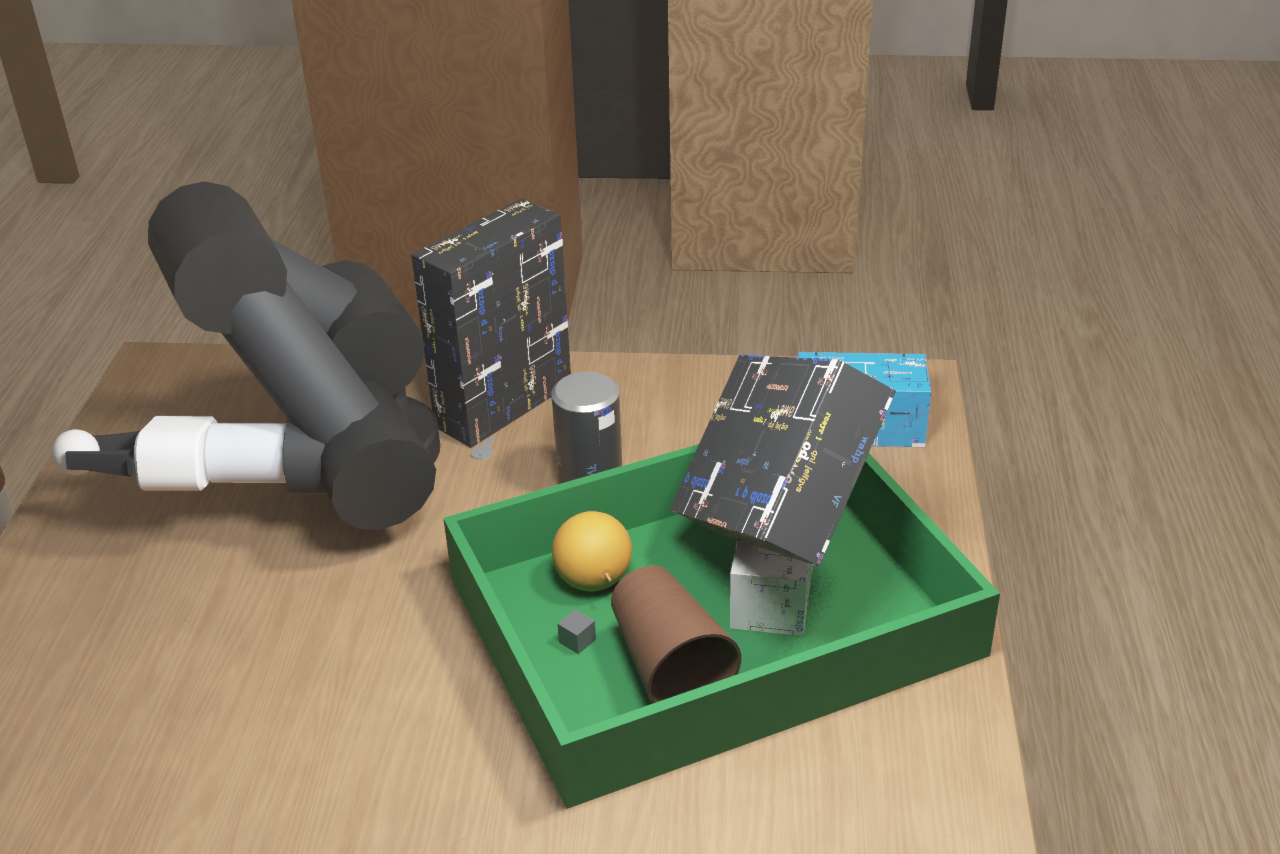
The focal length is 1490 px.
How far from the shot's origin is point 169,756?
4.085ft

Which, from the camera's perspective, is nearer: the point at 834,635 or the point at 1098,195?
the point at 834,635

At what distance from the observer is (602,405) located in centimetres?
142.6

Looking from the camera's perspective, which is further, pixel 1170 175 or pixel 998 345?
pixel 1170 175

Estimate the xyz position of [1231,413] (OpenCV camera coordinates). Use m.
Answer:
(1.052, -0.024, 2.656)

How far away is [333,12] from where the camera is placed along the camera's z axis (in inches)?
99.54

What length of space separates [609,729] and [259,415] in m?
0.664

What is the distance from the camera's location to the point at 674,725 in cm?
118.8

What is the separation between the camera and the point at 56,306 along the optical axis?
3054mm

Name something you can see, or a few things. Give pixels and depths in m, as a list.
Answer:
- block [576,631]: 1.314 m
- cup [667,626]: 1.234 m

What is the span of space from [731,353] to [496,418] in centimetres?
131.2

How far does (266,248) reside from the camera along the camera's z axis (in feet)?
4.348

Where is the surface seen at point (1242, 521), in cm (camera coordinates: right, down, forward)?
(97.7, 15.3, 242.1)

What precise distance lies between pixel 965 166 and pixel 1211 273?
647mm

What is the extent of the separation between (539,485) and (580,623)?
0.236 m

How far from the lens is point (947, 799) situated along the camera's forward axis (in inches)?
46.77

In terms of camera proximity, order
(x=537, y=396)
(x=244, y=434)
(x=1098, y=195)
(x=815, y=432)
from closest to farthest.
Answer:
(x=815, y=432)
(x=244, y=434)
(x=537, y=396)
(x=1098, y=195)

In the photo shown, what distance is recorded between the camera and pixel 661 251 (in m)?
3.170
